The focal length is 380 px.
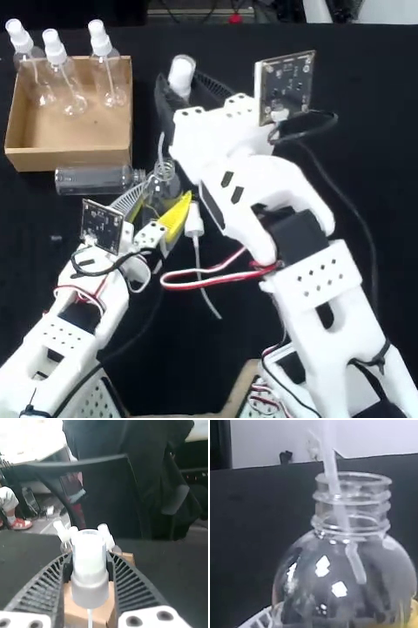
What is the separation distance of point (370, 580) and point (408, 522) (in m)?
0.325

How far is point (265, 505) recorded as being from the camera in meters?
0.419

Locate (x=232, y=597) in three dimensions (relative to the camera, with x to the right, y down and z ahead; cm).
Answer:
(-6.2, 5.6, 29.3)

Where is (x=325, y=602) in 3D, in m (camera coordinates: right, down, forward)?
(0.003, 0.020, 0.096)

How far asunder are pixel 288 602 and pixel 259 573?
0.729 ft

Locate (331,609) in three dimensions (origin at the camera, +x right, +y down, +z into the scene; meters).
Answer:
(0.004, 0.022, 0.096)

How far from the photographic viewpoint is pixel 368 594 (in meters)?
0.095

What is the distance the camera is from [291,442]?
183.9 centimetres

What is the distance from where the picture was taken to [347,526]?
0.317 feet

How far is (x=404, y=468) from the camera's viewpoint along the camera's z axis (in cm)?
53.7

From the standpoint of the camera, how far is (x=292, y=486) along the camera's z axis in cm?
46.3

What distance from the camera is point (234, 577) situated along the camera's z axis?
0.313 m

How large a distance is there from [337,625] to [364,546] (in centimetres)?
2.1

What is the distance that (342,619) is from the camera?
0.314 feet

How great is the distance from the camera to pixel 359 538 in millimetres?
97

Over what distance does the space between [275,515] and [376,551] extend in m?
0.310

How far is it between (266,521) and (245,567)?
0.257 feet
